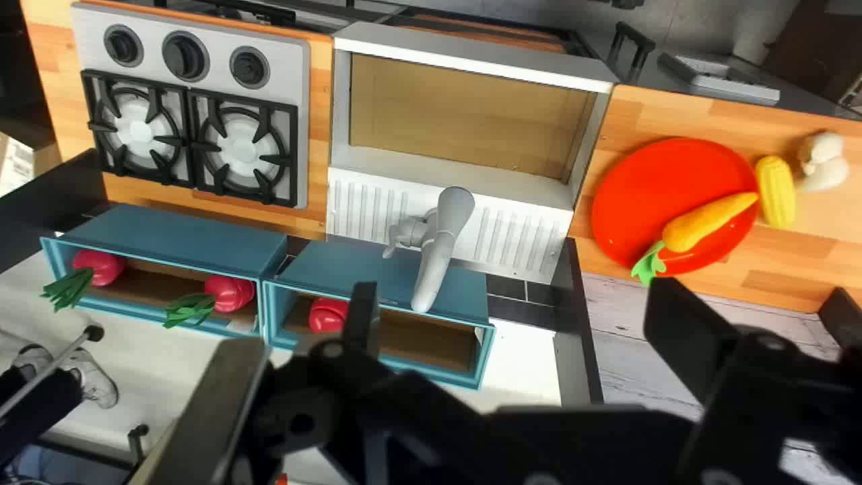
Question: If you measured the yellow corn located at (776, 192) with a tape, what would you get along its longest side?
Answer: 8.8 centimetres

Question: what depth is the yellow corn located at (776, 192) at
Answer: 56.7 centimetres

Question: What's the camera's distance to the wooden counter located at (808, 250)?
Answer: 62.2 centimetres

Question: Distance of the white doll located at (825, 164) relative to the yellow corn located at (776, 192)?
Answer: 5.6 centimetres

